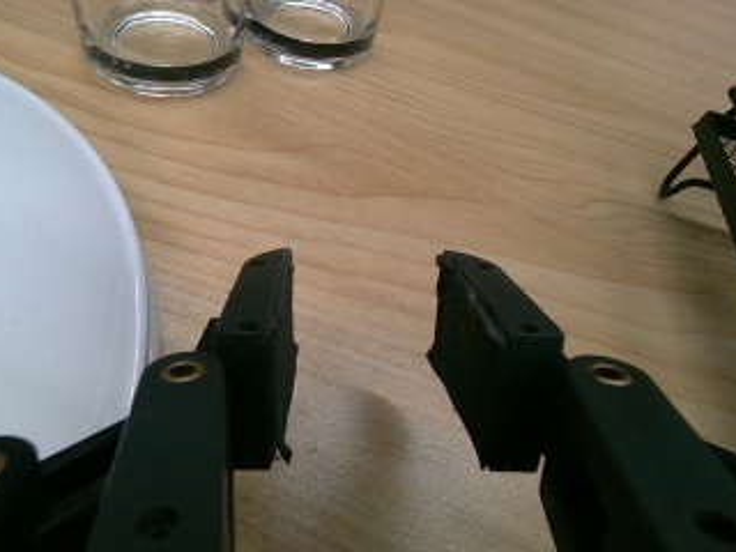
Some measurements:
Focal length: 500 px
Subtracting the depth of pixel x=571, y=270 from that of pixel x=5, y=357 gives -6.9cm.
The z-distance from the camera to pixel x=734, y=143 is 17.7cm.
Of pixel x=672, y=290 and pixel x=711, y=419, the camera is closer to pixel x=711, y=419.
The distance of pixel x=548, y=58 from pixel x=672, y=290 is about 14.0cm.
